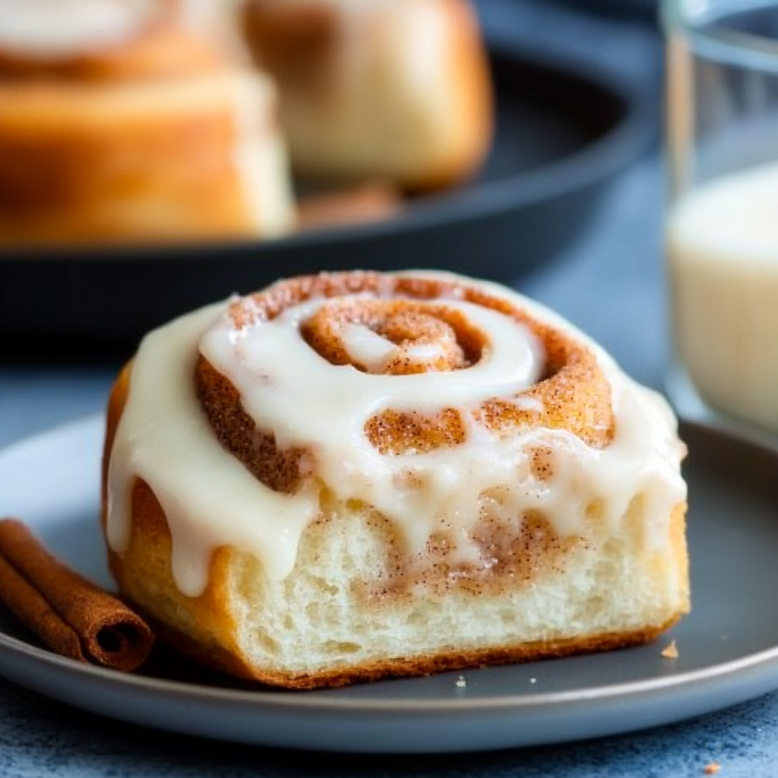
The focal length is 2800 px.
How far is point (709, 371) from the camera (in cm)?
58.1
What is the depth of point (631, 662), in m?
0.43
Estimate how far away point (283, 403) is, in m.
0.43
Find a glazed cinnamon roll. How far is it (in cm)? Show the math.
Position in the image: (387, 482)
Opposite edges: (107, 463), (681, 501)
Apparent size = √((681 − 107)² + (501 − 463)²) = 575 px
Actual size ≈ 8.8 cm
Distance from the camera = focal length × actual size / apparent size = 2800 × 8.8 / 575 = 42.9 cm
